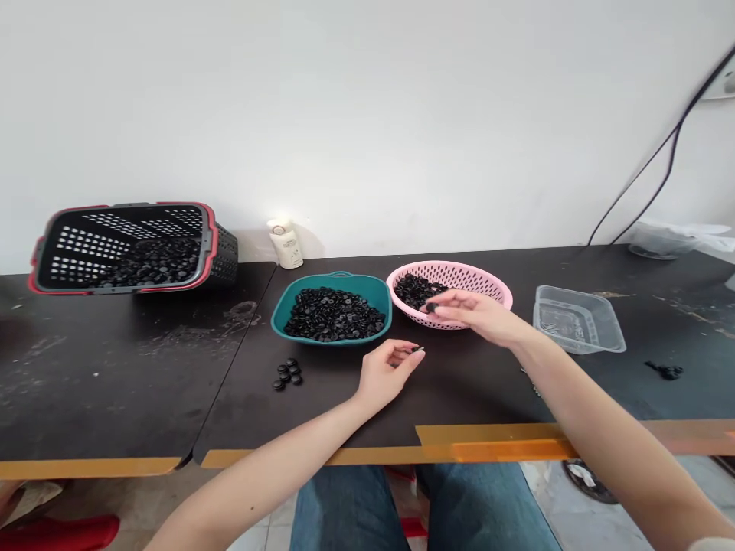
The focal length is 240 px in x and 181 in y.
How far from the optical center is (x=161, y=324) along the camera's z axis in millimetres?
513

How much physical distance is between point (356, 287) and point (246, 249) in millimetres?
394

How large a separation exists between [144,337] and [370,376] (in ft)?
1.638

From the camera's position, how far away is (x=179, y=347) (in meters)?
0.458

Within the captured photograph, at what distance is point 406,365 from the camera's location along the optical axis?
350 mm

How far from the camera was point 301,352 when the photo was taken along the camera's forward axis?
0.456 meters

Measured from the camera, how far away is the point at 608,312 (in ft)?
1.589

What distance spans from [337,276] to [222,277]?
0.273 m

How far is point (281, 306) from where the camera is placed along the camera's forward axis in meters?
0.460

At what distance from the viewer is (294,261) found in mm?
682

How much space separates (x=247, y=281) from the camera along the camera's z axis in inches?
25.04

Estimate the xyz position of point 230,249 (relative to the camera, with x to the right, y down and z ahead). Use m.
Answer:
(-0.361, -0.091, 0.610)

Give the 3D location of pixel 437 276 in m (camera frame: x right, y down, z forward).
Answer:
(0.171, 0.004, 0.611)

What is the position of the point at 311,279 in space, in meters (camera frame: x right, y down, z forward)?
(-0.127, 0.011, 0.537)

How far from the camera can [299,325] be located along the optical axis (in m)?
0.463
